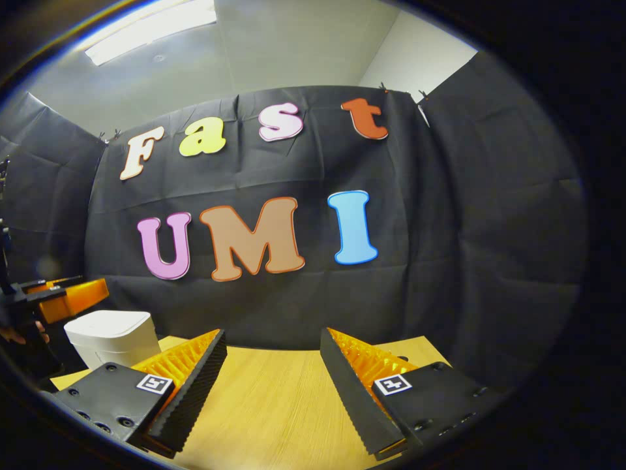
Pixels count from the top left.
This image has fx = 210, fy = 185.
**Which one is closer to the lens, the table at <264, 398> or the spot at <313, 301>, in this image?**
The table at <264, 398> is the nearer one.

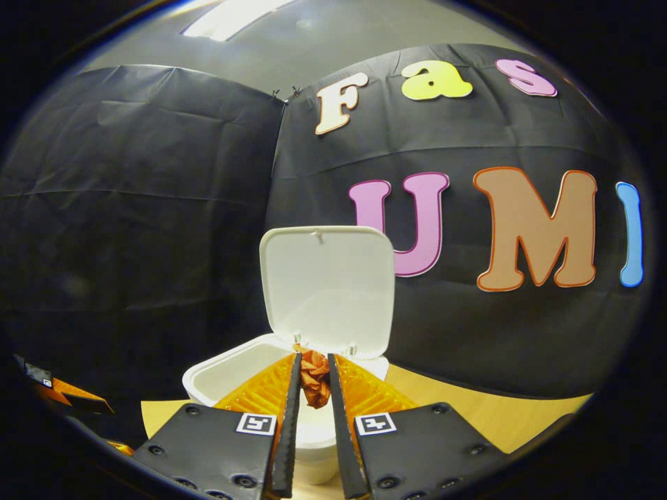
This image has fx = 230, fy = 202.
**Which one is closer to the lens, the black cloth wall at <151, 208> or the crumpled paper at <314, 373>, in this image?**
The crumpled paper is the nearer one.

